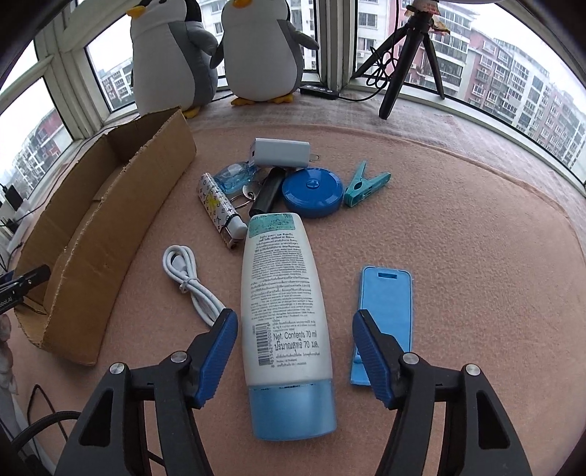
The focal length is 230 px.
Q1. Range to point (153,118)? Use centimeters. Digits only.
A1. 19.6

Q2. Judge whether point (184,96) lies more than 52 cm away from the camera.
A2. Nope.

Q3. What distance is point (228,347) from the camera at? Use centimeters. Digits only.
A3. 9.7

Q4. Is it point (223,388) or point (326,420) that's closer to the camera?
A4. point (326,420)

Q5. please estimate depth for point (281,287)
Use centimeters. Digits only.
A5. 12.1

